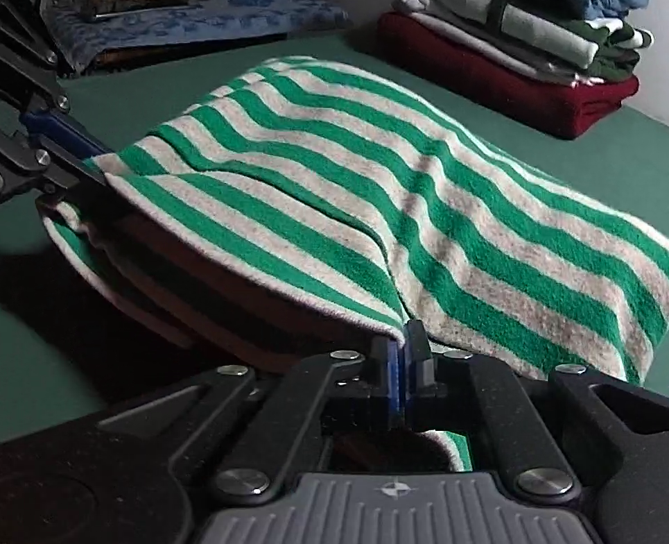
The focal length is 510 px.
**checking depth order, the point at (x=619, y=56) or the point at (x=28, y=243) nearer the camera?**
In the comparison between the point at (x=619, y=56) and the point at (x=28, y=243), the closer to the camera is the point at (x=28, y=243).

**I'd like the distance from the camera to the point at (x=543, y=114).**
Along the camera's viewing axis, the point at (x=543, y=114) is 45.8 centimetres out.

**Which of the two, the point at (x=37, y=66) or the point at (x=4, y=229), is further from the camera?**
Of the two, the point at (x=37, y=66) and the point at (x=4, y=229), the farther is the point at (x=4, y=229).

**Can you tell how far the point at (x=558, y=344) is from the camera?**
Along the camera's viewing axis, the point at (x=558, y=344) is 15.8 centimetres out.

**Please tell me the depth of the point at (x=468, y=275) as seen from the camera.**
From the lens, the point at (x=468, y=275) is about 17.9 centimetres away.

